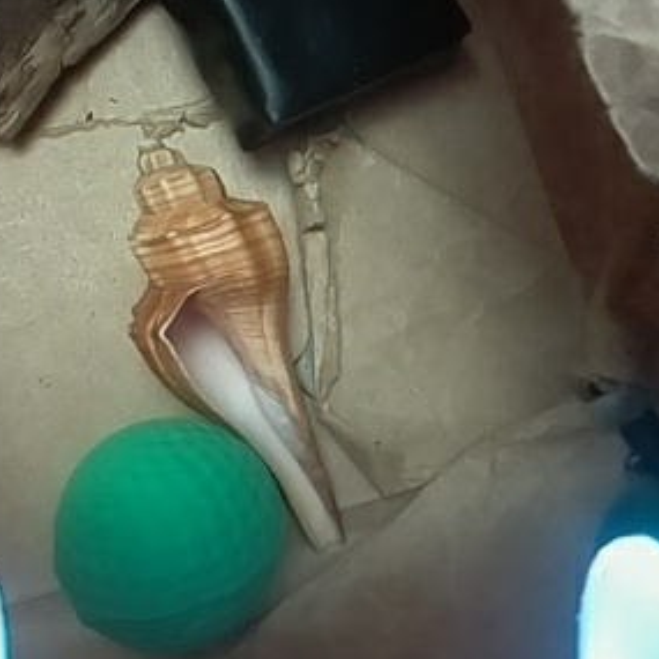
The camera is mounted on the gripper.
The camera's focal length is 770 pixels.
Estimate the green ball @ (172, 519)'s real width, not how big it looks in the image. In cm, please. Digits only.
3.8
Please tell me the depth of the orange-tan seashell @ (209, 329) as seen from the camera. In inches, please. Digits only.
5.3
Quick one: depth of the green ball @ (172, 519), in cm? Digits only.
12.3
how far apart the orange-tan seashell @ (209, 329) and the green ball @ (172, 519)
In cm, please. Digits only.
3.3
